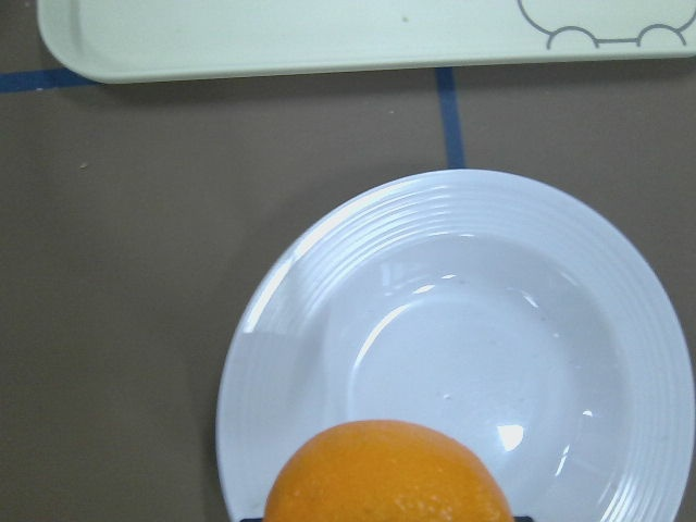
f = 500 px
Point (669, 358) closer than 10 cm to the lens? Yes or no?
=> No
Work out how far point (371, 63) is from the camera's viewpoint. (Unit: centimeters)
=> 26.1 cm
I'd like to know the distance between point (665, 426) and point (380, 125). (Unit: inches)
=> 8.1 in
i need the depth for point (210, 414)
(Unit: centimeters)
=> 25.1 cm
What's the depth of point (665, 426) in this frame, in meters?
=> 0.240 m
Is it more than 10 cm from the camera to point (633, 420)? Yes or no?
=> Yes
